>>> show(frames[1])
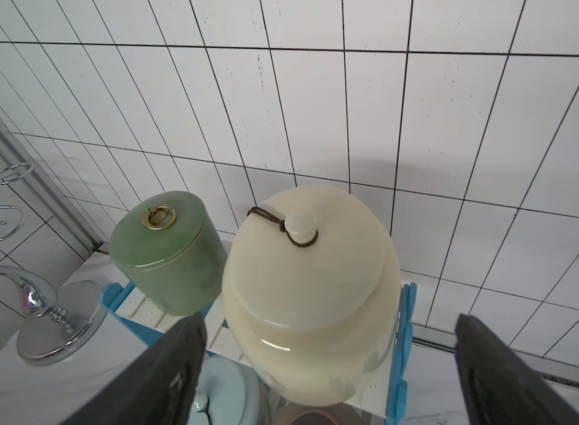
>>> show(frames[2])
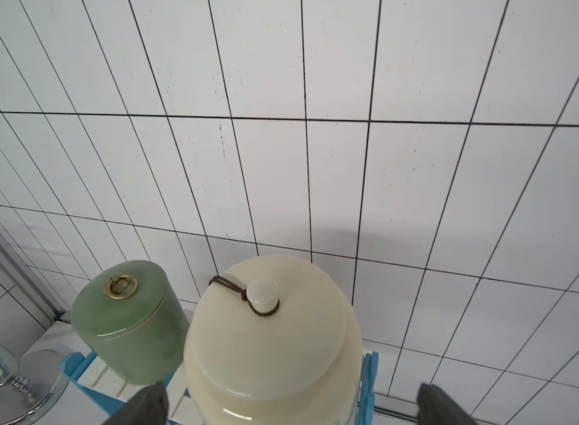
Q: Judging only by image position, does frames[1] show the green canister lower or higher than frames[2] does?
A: higher
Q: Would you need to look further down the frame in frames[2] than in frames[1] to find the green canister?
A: yes
